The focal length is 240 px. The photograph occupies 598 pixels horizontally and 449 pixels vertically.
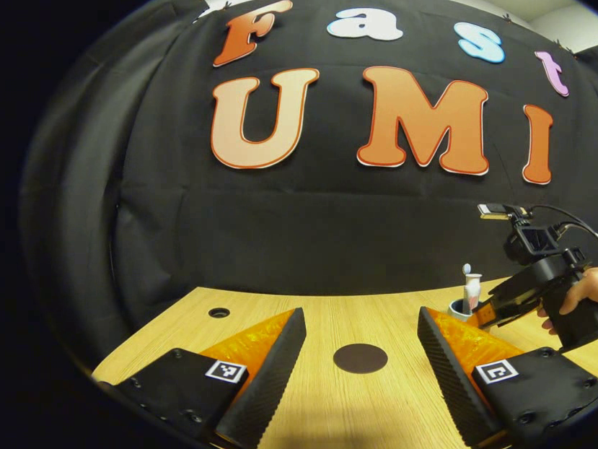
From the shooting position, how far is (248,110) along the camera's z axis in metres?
0.553

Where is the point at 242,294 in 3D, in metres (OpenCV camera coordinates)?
(-0.177, 0.231, 0.647)

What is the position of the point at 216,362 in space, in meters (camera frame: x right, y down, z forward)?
(-0.041, 0.066, 0.079)

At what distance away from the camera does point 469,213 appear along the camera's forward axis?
0.511m

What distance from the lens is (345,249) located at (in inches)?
23.22

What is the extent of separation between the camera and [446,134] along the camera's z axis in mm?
476

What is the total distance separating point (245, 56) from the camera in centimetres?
52.4

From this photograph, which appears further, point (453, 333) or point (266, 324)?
point (266, 324)

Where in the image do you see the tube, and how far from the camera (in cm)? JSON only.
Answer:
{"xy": [472, 291], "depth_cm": 30.9}

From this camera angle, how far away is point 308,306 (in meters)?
0.582

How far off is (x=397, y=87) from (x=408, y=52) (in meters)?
0.167

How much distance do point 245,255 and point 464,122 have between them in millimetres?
747

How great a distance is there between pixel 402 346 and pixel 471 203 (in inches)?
18.54

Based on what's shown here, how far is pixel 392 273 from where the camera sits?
23.32 inches

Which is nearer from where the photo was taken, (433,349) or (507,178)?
(433,349)

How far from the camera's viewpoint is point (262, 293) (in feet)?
2.152

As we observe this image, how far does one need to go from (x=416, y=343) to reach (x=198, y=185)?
0.710 metres

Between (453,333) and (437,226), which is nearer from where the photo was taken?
(453,333)

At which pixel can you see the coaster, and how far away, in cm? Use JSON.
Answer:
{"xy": [360, 358], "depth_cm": 36.3}
